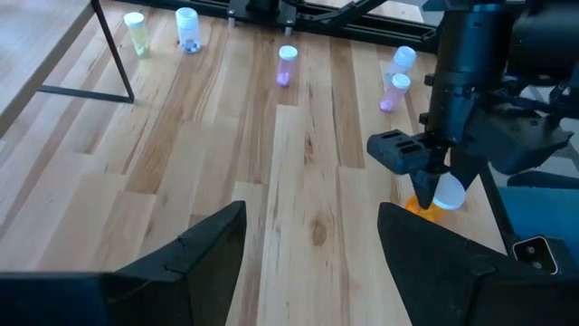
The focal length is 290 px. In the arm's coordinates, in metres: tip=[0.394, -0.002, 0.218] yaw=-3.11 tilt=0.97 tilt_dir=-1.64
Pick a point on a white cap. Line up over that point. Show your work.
White cap: at (450, 193)
Where the gripper would land: (269, 313)
Error right in the picture ≈ 0.185 m
Error up in the picture ≈ 0.108 m
Picture right, in the arm's axes = (cos(yaw), sin(yaw)) = (cos(-3.11), sin(-3.11)) = (-1.000, -0.032)
Picture up, in the arm's axes = (-sin(yaw), cos(yaw)) = (0.032, -1.000)
Move = error right × picture right + error up × picture up = 0.185 × (-1.000, -0.032) + 0.108 × (0.032, -1.000) = (-0.182, -0.114) m
Target = tip + move = (0.394, -0.002) + (-0.182, -0.114) = (0.212, -0.116) m
Length of the move = √((-0.182)² + (-0.114)²) = 0.215 m
Already lined up (within 0.02 m)? 0.215 ≥ 0.02, so no
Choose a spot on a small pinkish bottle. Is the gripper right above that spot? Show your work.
Small pinkish bottle: at (288, 51)
Where the gripper would land: (269, 313)
Error right in the picture ≈ 0.007 m
Error up in the picture ≈ 0.339 m
Picture right, in the arm's axes = (cos(yaw), sin(yaw)) = (cos(-3.11), sin(-3.11)) = (-1.000, -0.032)
Picture up, in the arm's axes = (-sin(yaw), cos(yaw)) = (0.032, -1.000)
Move = error right × picture right + error up × picture up = 0.007 × (-1.000, -0.032) + 0.339 × (0.032, -1.000) = (0.004, -0.339) m
Target = tip + move = (0.394, -0.002) + (0.004, -0.339) = (0.398, -0.341) m
Length of the move = √(0.004² + (-0.339)²) = 0.339 m
Lined up (within 0.02 m)? 0.339 ≥ 0.02, so no
